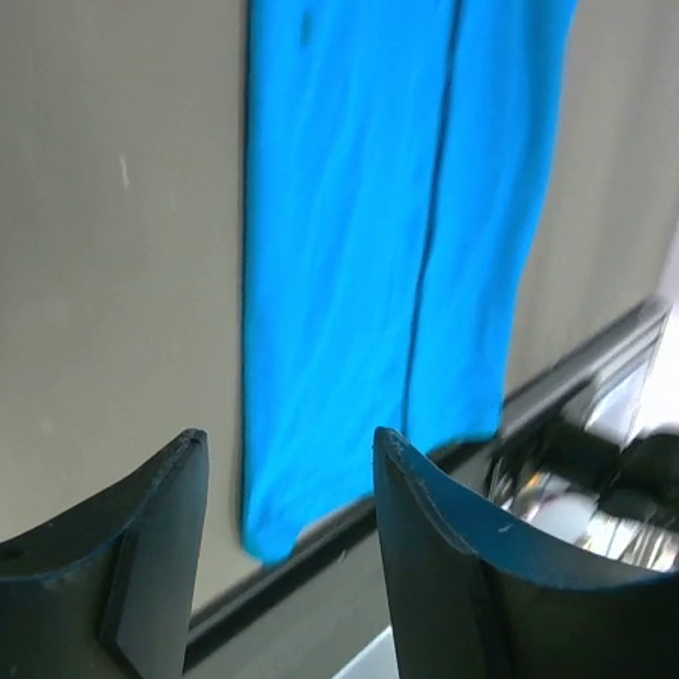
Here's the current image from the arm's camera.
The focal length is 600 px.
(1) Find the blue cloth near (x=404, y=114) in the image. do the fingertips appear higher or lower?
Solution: Lower
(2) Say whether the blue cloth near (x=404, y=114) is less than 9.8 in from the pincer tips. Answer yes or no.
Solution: Yes
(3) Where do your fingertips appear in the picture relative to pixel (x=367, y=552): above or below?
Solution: Above
